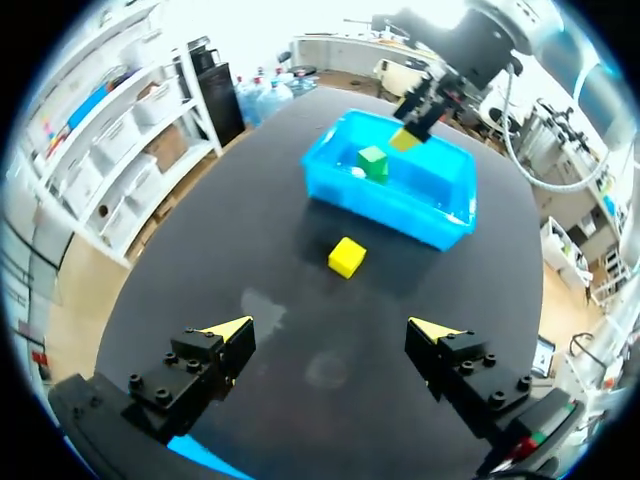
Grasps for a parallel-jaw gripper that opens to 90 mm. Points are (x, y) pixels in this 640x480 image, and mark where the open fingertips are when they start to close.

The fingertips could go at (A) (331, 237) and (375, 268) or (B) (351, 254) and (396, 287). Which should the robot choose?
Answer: A

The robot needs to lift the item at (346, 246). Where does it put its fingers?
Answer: [[328, 250], [364, 272]]

